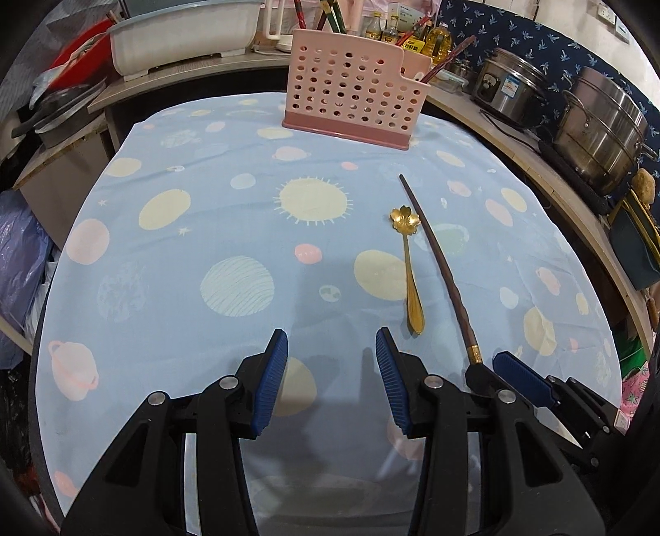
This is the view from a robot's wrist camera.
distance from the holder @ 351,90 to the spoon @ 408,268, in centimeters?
23.9 cm.
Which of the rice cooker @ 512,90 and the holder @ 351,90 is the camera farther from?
The rice cooker.
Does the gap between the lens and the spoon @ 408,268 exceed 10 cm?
Yes.
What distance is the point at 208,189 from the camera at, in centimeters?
21.1 cm.
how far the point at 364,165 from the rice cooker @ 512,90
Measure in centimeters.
74.8 cm.
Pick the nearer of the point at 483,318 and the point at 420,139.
The point at 483,318.
